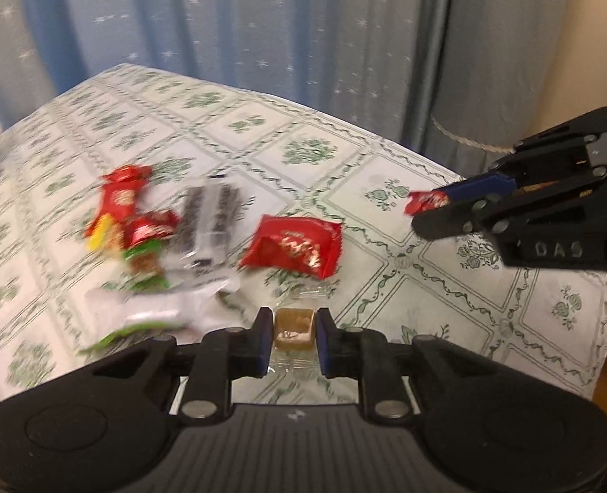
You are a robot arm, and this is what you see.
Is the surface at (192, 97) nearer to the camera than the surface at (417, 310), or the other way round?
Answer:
The surface at (417, 310) is nearer the lens.
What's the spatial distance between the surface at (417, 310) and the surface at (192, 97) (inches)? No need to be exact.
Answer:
It's about 15 inches.
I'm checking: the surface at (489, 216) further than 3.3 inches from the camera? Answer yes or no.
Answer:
yes
